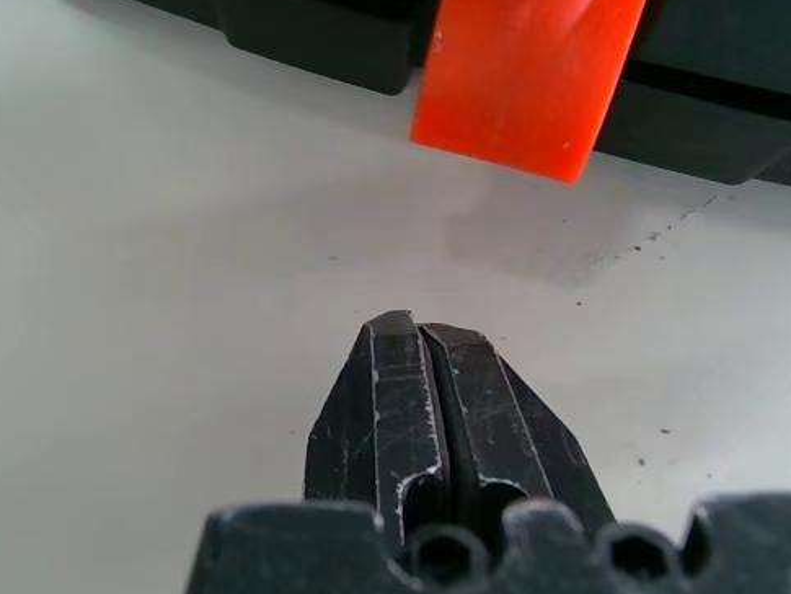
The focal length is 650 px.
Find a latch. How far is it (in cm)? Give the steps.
Pixel: (537, 38)
Edge pixels: (439, 9), (625, 59)
Span in pixels = sqrt((625 - 439)**2 + (59 - 9)**2) = 193 px
True span ~ 2.8 cm
Depth = focal length * true span / span in pixels = 650 * 2.8 / 193 = 9.4 cm
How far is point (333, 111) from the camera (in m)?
0.140
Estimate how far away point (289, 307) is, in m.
0.125
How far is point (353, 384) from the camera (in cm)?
7.5
